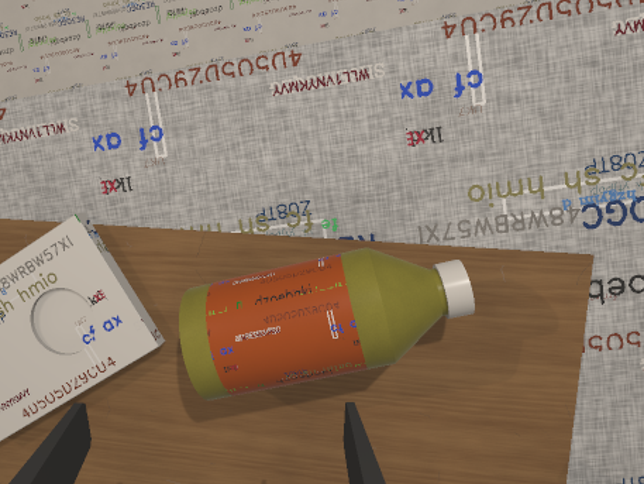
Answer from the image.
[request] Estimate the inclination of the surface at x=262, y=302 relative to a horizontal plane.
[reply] ~39 deg
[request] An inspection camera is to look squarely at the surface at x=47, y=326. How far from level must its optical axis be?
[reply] ~90 deg
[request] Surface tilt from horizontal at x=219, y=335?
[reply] ~18 deg
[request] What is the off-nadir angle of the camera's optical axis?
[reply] ~7 deg
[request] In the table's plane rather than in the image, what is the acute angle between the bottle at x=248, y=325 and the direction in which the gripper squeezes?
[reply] ~14 deg
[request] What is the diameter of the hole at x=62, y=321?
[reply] ~1.8 inches
